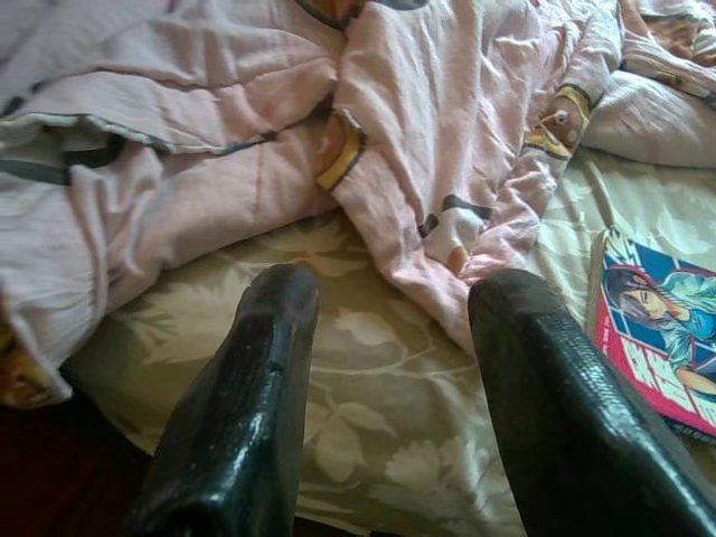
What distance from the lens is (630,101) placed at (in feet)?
1.467

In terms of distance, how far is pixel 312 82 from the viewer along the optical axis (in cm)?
35.0

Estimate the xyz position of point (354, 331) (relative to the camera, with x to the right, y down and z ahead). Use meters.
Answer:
(-0.006, 0.044, 0.317)

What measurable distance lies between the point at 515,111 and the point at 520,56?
0.207ft

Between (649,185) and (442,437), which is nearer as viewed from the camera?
(442,437)

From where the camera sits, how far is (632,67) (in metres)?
0.484

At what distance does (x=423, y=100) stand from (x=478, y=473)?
0.910 ft

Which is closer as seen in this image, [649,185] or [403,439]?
[403,439]

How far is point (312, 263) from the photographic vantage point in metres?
0.338

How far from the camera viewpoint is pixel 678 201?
0.454 m

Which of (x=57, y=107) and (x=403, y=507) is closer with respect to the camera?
(x=57, y=107)

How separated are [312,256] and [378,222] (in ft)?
0.201

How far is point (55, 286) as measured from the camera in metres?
0.244

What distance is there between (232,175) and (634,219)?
369mm

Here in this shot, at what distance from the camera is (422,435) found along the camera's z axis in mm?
305

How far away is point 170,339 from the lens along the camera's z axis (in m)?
0.302

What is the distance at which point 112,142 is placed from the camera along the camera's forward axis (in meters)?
0.285

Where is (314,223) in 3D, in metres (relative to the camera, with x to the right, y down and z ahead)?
(-0.037, -0.036, 0.353)

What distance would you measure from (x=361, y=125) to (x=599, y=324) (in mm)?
231

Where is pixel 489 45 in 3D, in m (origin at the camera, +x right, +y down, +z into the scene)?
(0.119, -0.209, 0.420)

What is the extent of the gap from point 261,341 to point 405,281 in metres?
0.248

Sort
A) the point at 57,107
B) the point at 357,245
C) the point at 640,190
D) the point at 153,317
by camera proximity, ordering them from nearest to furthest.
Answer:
the point at 57,107
the point at 153,317
the point at 357,245
the point at 640,190

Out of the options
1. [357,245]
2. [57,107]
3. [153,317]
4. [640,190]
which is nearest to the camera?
[57,107]
